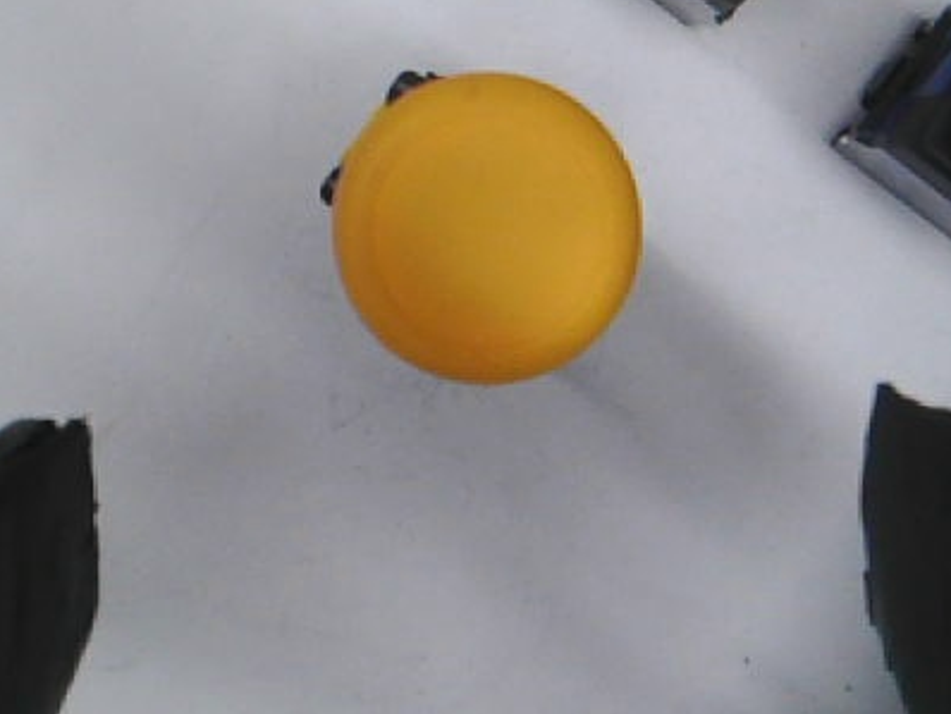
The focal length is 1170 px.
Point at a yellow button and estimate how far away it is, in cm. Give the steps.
Position in the image: (483, 204)
Endpoints: (486, 75), (486, 380)
Size in pixels = 380 - 75 = 305 px
Real size ≈ 3.7 cm
Depth = focal length · real size / size in pixels = 1170 · 3.7 / 305 = 14.2 cm
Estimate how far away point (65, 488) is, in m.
0.103
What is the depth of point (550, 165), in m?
0.141
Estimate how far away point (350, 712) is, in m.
0.222
